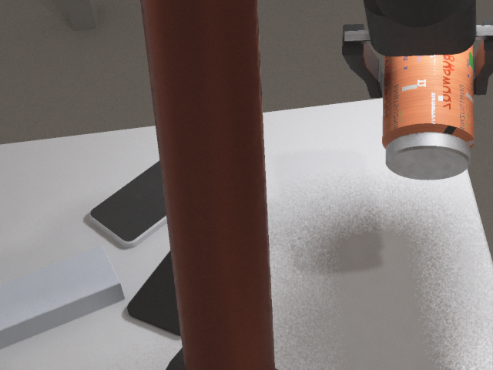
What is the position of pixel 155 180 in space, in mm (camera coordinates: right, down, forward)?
(-94, -4, 1207)

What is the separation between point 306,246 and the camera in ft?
3.703

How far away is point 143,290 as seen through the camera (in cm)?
110.2

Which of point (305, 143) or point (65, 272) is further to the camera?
point (305, 143)

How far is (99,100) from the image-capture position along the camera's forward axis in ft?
8.301

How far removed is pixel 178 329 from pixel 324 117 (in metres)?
0.320

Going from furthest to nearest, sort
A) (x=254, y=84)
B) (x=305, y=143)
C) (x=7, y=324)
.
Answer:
1. (x=305, y=143)
2. (x=7, y=324)
3. (x=254, y=84)

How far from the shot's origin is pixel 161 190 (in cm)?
119.6

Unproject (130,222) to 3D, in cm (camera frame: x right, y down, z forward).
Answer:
(-11.7, 3.8, 116.8)

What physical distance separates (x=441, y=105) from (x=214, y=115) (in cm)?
32.0

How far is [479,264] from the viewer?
1.087 metres

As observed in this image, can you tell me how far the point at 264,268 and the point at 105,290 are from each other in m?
0.358

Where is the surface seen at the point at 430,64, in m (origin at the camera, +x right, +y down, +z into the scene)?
(0.151, -0.098, 0.945)

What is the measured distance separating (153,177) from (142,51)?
4.804 ft

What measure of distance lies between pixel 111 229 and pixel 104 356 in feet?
0.501

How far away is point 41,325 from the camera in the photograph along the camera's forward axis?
3.555 feet

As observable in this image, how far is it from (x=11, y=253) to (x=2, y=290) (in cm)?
7.5

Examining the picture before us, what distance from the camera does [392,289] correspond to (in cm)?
107.8

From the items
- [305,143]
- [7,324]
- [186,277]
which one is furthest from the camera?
[305,143]

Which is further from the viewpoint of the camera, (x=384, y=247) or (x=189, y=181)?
(x=384, y=247)

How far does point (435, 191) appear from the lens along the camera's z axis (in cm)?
116.1

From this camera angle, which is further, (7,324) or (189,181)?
(7,324)

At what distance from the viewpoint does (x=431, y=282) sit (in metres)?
1.078
